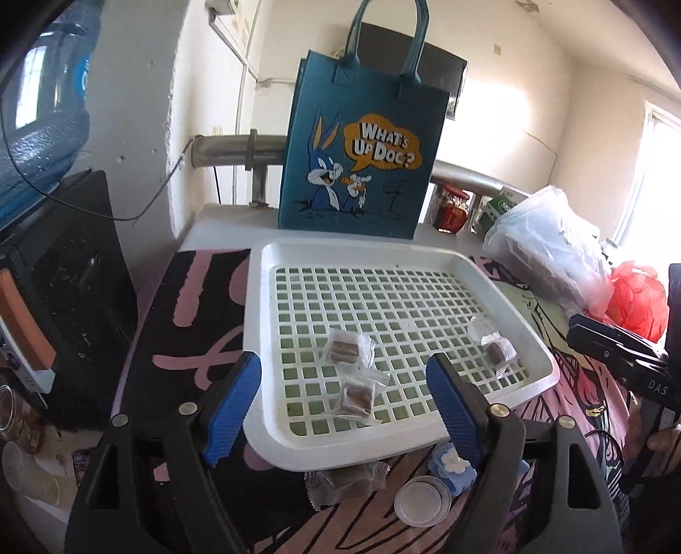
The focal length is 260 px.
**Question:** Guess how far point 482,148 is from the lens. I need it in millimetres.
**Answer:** 1547 mm

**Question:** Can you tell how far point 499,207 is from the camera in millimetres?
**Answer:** 518 mm

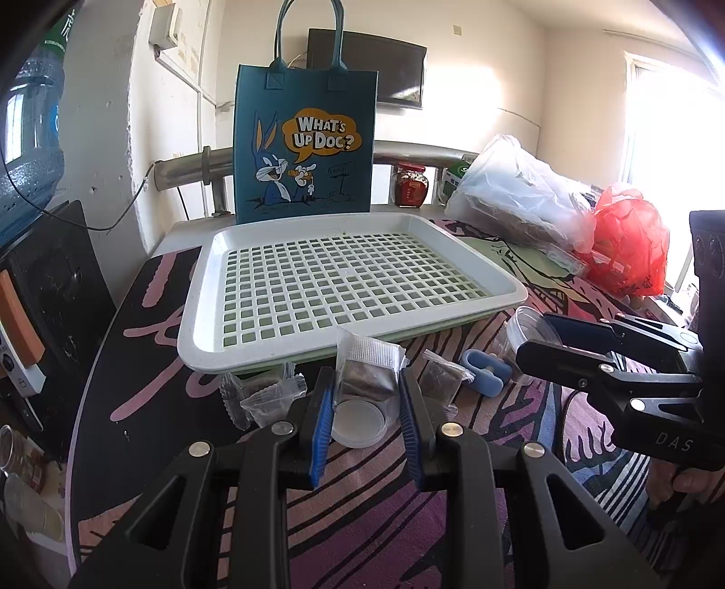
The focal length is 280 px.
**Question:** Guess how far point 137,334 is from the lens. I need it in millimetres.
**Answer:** 203 mm

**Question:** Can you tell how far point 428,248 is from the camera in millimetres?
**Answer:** 382 mm

